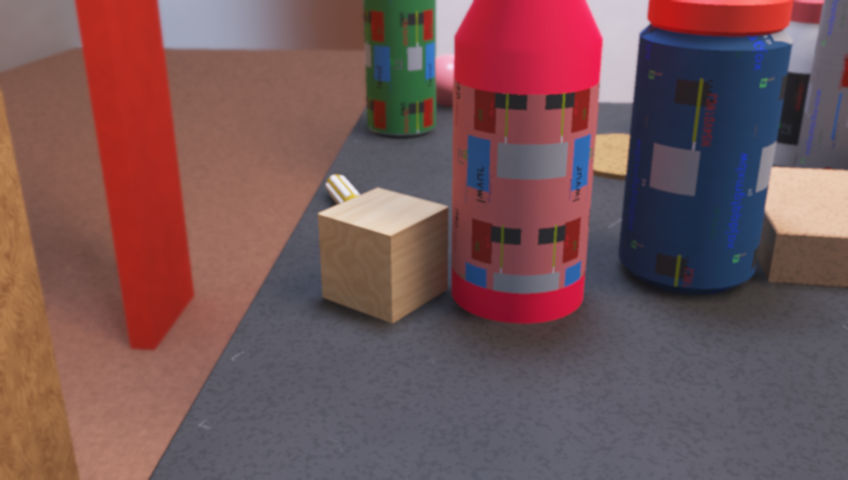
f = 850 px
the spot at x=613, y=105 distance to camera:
28.7 inches
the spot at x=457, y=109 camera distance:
14.3 inches
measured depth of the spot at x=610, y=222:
19.2 inches
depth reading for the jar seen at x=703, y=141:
14.5 inches
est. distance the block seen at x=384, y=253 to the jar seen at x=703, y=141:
5.8 inches
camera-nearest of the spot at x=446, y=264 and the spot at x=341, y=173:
The spot at x=446, y=264
